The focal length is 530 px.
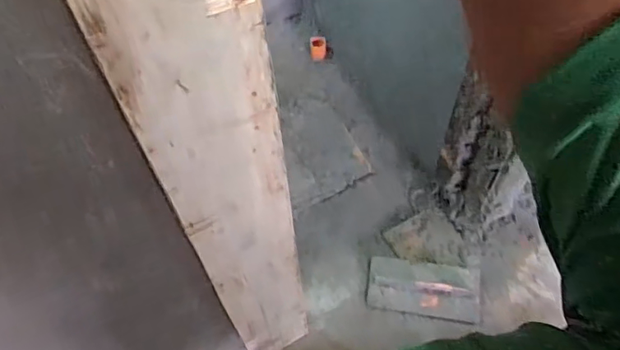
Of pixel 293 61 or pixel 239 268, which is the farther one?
pixel 293 61

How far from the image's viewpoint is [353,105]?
221.3 cm

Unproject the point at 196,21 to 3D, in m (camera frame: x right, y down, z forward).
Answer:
(-0.114, -0.153, 0.533)

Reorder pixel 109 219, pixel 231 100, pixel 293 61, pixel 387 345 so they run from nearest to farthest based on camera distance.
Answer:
pixel 231 100
pixel 109 219
pixel 387 345
pixel 293 61

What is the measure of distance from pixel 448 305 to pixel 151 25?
4.560ft

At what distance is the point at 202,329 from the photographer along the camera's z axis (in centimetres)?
119.1

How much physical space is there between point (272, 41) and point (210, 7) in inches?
76.35

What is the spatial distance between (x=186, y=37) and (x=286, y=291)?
874 millimetres

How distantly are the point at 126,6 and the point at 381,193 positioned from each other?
1.502 metres

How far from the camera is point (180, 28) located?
0.530m

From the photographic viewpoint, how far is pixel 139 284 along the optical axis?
0.898 meters

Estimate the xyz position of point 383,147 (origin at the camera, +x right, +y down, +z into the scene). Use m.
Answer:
(0.278, -0.102, 2.003)

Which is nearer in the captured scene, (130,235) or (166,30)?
(166,30)

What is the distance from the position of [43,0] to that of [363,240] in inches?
59.16

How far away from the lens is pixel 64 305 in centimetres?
81.6

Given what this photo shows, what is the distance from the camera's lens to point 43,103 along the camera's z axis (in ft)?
1.715

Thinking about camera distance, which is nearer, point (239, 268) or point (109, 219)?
point (109, 219)

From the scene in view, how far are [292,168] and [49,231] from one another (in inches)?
51.34

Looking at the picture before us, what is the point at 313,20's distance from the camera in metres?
2.226

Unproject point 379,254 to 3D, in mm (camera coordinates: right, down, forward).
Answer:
(238, 273, 1817)

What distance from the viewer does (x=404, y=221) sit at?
1845 millimetres

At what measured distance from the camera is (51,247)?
2.345 feet

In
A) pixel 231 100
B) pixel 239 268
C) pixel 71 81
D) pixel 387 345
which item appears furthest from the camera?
pixel 387 345
